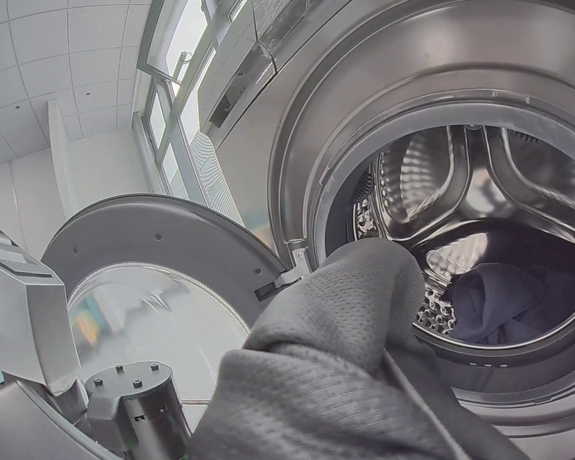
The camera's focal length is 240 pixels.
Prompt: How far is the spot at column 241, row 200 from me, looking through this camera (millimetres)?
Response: 357 millimetres.

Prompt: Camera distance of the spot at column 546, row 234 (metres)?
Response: 0.254 metres.

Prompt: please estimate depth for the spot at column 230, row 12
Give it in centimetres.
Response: 120.4 centimetres.

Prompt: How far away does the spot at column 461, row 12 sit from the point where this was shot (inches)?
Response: 3.1 inches.

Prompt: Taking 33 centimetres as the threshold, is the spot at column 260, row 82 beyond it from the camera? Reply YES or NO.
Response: NO.

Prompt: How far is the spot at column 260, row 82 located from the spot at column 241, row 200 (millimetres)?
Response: 178 millimetres.

